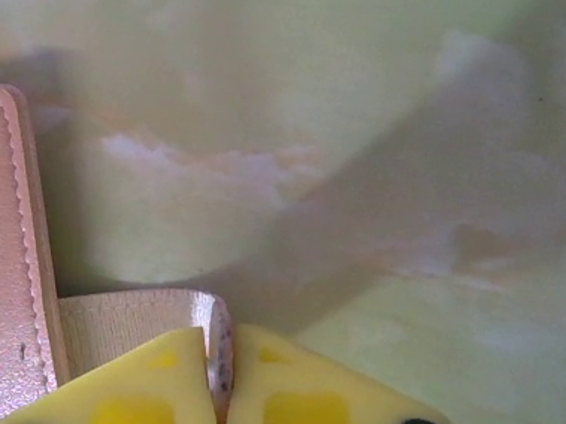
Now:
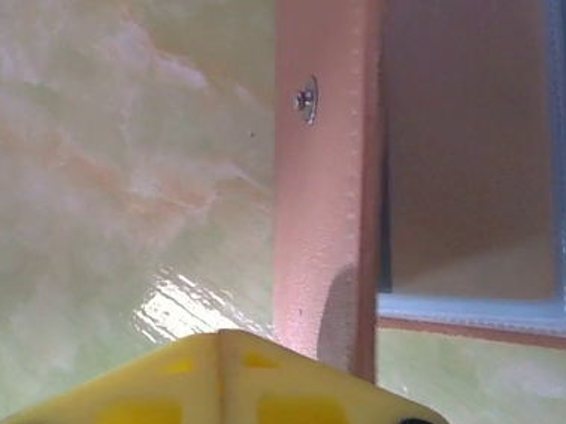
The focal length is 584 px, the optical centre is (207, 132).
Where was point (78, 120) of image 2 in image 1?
out of view
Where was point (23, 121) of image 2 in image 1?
out of view
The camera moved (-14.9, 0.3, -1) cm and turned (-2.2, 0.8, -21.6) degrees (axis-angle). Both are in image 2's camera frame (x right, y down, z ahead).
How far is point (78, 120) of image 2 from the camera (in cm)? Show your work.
Match in image 1: out of view, so can't triangulate
Depth ~ 18.9 cm
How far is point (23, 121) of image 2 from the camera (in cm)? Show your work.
Match in image 1: out of view, so can't triangulate
Depth ~ 19.8 cm
